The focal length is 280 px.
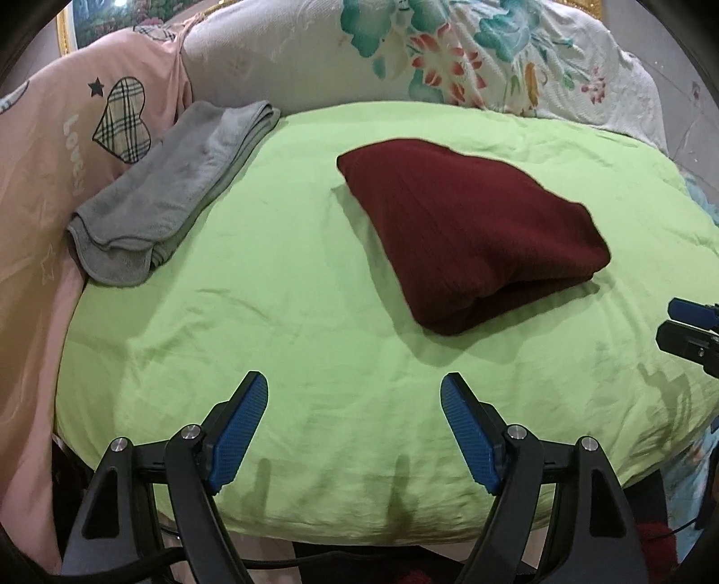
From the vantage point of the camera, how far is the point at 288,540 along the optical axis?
0.15 meters

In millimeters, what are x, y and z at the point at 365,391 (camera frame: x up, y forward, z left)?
(-61, 189, -8)

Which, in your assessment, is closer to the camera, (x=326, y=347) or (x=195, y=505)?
(x=195, y=505)

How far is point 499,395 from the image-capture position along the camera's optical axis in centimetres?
17.2

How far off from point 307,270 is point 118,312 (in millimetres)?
259

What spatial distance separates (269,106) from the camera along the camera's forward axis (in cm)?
48.4

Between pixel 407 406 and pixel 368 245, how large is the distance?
0.539 feet

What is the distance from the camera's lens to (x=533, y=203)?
218mm

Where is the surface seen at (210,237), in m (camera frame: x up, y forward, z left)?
(0.089, 0.333, 0.190)

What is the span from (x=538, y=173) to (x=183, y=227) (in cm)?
57.2

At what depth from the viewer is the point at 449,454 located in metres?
0.16

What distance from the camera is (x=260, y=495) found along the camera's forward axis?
154mm

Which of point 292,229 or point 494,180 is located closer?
point 494,180

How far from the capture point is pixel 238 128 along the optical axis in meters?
0.43

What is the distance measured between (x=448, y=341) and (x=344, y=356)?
8.0cm

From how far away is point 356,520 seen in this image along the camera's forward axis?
0.480 feet

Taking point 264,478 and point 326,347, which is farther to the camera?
point 326,347

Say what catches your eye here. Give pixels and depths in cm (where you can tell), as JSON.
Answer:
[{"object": "folded grey towel", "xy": [171, 193], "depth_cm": 34.5}, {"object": "dark red knitted garment", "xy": [472, 234], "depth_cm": 17.3}, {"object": "light green sheet", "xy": [292, 315], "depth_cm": 23.8}, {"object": "floral quilt", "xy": [450, 54]}]
